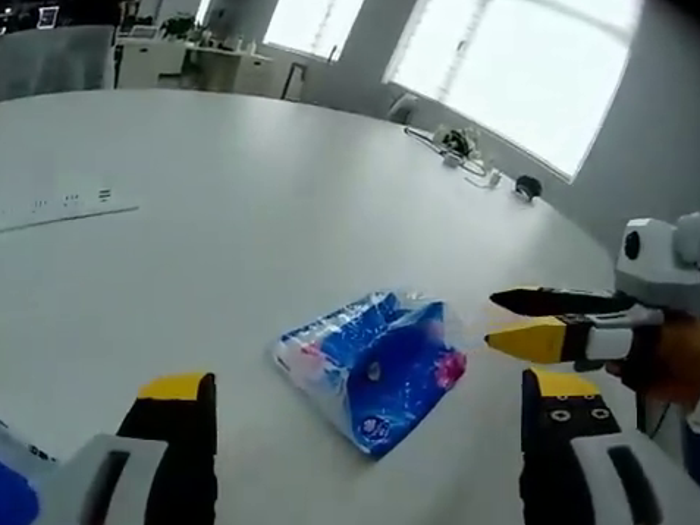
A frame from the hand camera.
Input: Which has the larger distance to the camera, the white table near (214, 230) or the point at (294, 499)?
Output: the white table near (214, 230)
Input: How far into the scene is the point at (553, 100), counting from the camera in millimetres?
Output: 1492 millimetres
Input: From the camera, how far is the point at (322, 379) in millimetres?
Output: 174 millimetres
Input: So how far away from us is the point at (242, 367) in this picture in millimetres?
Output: 189 millimetres
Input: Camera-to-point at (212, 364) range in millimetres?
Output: 181 millimetres
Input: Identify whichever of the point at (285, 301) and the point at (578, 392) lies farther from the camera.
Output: the point at (285, 301)
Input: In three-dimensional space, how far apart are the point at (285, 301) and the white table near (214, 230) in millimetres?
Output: 107 millimetres
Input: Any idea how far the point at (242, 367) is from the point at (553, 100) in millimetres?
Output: 2214 millimetres
